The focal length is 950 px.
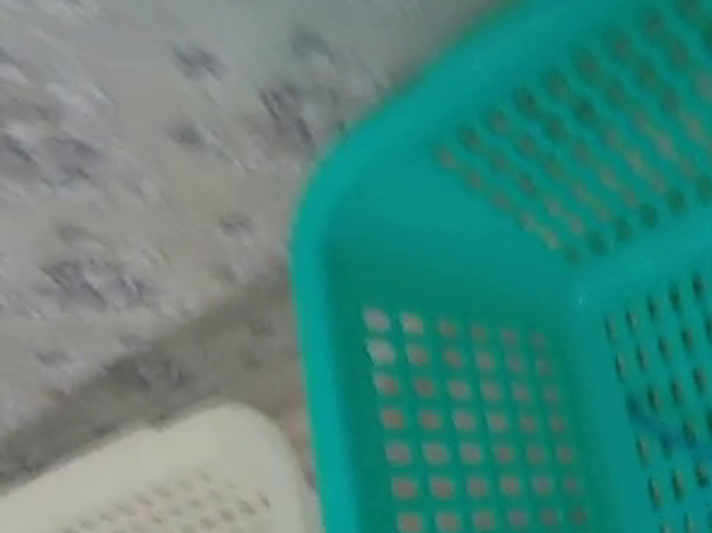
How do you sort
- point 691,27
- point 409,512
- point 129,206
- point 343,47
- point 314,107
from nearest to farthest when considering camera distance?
point 691,27
point 409,512
point 343,47
point 314,107
point 129,206

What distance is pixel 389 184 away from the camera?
0.291 m

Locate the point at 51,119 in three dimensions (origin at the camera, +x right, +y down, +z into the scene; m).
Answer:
(-0.087, -0.043, 0.294)

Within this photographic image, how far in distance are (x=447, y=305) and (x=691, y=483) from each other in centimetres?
9.8

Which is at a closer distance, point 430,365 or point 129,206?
point 430,365

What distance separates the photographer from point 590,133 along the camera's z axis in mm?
278

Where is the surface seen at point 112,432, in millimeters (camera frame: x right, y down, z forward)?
(-121, 85, 495)

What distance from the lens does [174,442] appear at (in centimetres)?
31.0

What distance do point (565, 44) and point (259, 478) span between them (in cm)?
15.5

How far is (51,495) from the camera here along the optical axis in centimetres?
34.6

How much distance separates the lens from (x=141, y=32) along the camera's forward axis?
0.270 m

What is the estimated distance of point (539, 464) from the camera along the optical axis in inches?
11.80

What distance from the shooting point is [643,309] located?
12.46 inches

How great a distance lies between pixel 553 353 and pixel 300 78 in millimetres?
126

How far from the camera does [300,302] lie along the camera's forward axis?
0.291 metres

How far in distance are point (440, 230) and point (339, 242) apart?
0.109 feet

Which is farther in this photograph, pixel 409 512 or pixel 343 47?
pixel 343 47

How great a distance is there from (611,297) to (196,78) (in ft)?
0.510

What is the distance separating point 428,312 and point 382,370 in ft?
0.091

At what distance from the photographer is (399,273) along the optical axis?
0.976 feet

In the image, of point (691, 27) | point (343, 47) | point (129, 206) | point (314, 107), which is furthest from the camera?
point (129, 206)

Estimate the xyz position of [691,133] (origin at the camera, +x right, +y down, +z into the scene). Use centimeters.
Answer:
(10.2, -4.1, 27.7)
